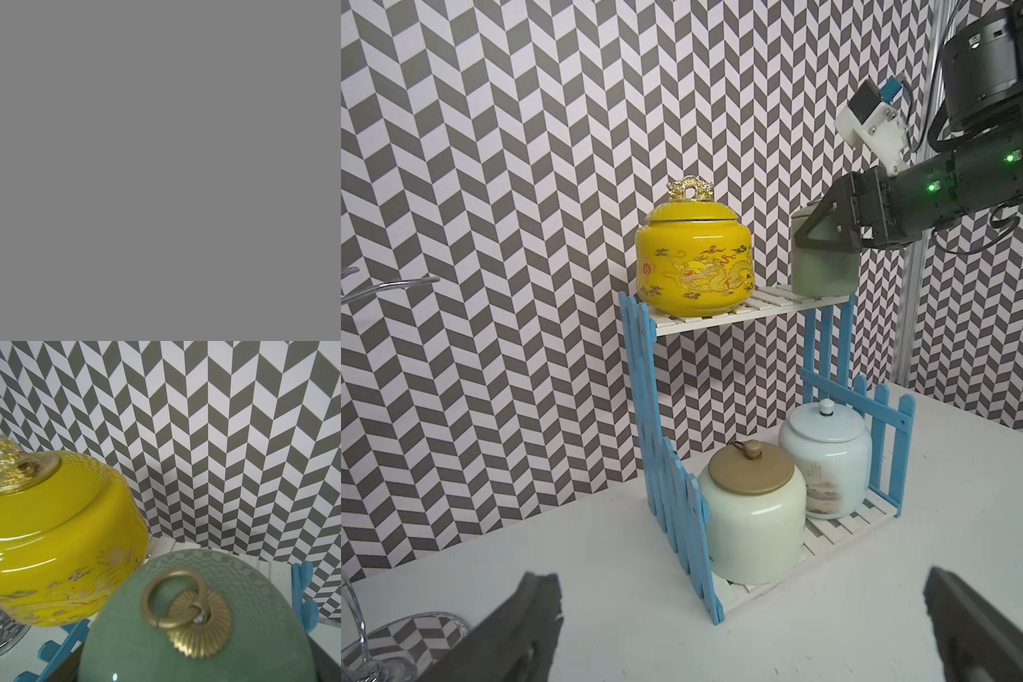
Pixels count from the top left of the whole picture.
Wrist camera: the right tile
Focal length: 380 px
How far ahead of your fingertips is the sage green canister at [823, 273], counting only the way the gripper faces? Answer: 15.2 in
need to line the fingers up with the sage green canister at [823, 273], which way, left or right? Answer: Right
